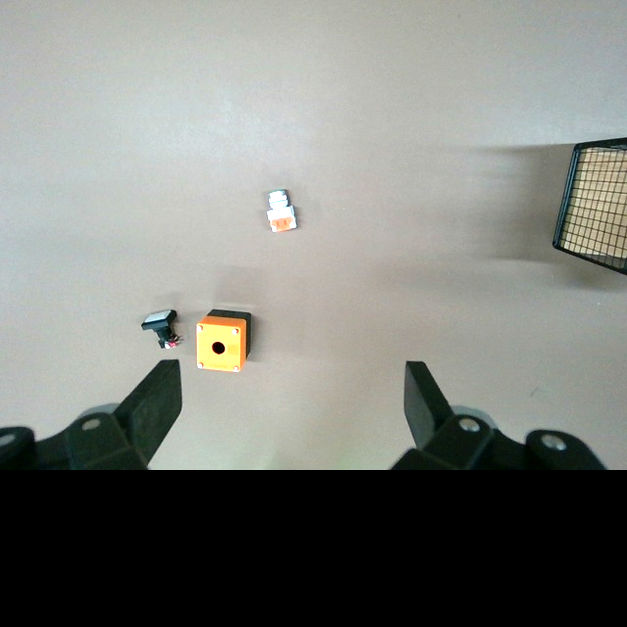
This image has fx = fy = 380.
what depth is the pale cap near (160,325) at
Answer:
About 64 centimeters from the camera.
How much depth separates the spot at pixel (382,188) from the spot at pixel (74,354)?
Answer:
The spot at pixel (74,354) is 11 centimeters farther back.
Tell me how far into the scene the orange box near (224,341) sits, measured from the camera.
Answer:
Looks like 60 centimeters.
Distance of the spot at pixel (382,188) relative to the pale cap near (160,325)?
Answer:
I'd say 43 centimeters.
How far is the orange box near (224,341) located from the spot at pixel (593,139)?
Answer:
Close to 63 centimeters.
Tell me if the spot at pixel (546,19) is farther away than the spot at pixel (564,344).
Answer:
No.
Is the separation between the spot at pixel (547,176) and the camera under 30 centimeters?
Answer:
No.
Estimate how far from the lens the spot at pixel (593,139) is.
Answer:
55 centimeters, roughly.
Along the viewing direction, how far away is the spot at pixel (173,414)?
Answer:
About 14 centimeters from the camera.
